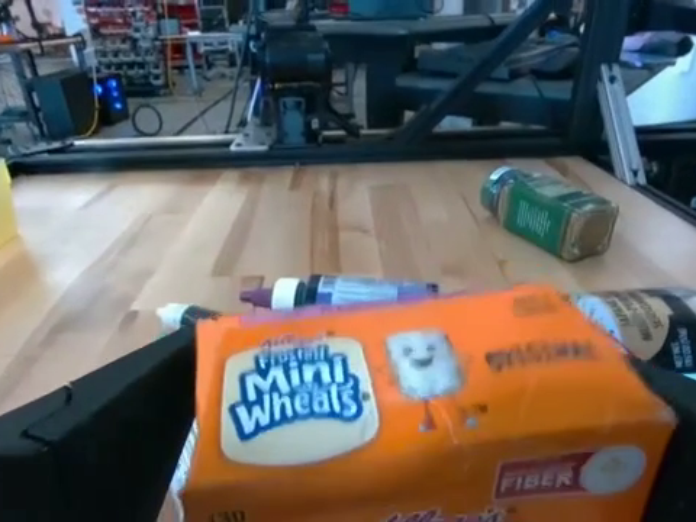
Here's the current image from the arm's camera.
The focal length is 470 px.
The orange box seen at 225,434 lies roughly 5 cm from the fingertips.
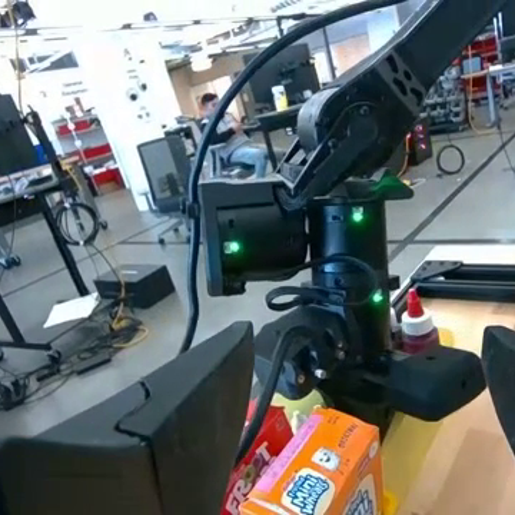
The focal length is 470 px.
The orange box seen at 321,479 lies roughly 15 cm from the fingertips.
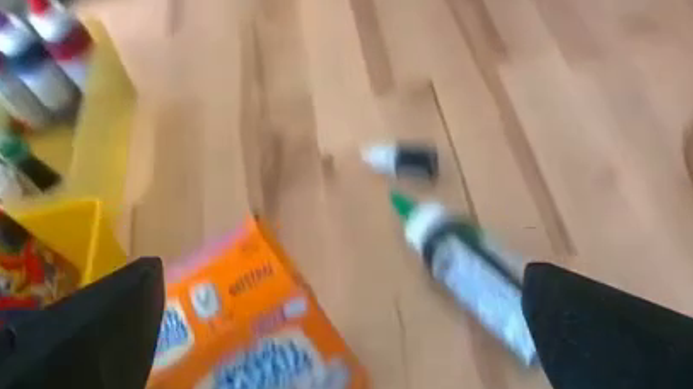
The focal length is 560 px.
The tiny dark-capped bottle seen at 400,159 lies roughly 25 cm from the fingertips.
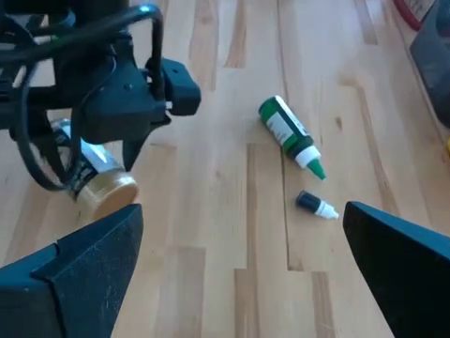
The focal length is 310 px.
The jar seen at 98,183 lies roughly 22 cm from the fingertips.
